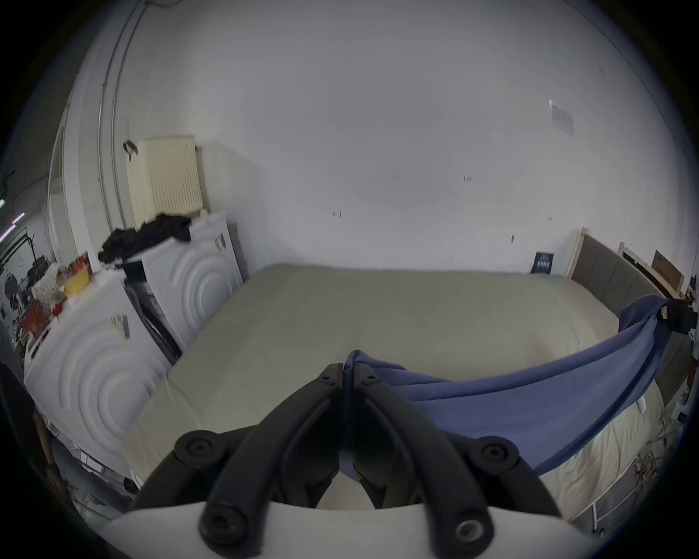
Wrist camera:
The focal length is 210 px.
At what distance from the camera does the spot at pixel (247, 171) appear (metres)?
From where the picture was taken, the spot at pixel (247, 171) is about 0.929 metres away.
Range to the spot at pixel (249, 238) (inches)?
The spot at pixel (249, 238) has a depth from the camera of 44.7 inches.
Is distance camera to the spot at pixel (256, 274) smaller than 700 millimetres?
No
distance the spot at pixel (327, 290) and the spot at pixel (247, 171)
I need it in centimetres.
The segment joining the spot at pixel (327, 290) and the spot at pixel (247, 171) has a length of 78.0 centimetres.
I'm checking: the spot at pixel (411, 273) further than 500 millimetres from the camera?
Yes
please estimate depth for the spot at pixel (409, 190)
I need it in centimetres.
The range from the camera to the spot at pixel (409, 190) is 89.0 centimetres.
